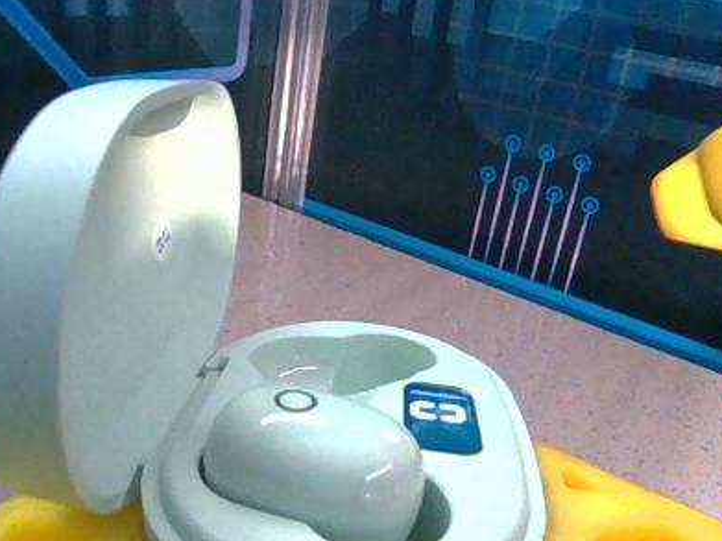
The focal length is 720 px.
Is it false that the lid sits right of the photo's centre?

yes

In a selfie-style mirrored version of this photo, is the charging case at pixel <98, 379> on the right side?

yes

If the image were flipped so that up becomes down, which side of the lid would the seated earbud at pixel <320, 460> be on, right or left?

right

